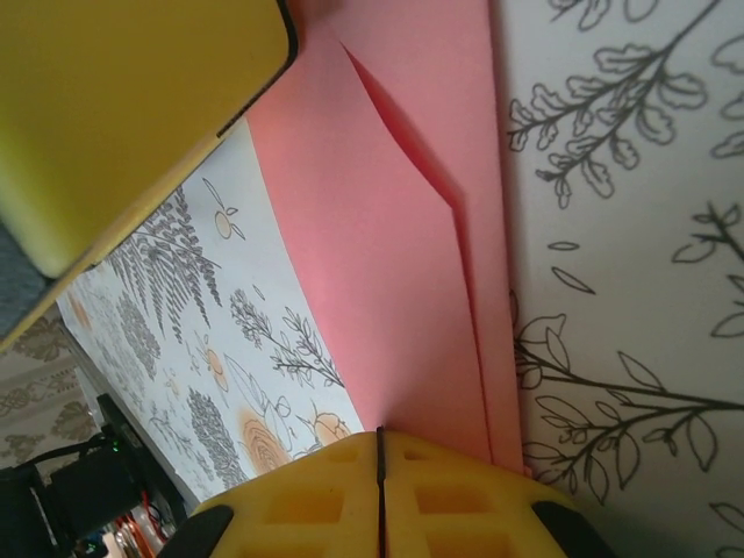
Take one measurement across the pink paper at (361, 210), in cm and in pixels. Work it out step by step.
Actual size ≈ 7.1 cm
Edge pixels: (300, 57), (458, 449)
Size in pixels = √((458 − 300)² + (449 − 57)²) = 423 px
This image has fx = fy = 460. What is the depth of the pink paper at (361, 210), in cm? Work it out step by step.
Distance from the camera = focal length × actual size / size in pixels = 460 × 7.1 / 423 = 7.7 cm
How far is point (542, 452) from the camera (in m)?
0.069
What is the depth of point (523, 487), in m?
0.066
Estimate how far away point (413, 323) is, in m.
0.075
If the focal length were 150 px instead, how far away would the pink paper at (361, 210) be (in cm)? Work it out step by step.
Distance from the camera = focal length × actual size / size in pixels = 150 × 7.1 / 423 = 2.5 cm
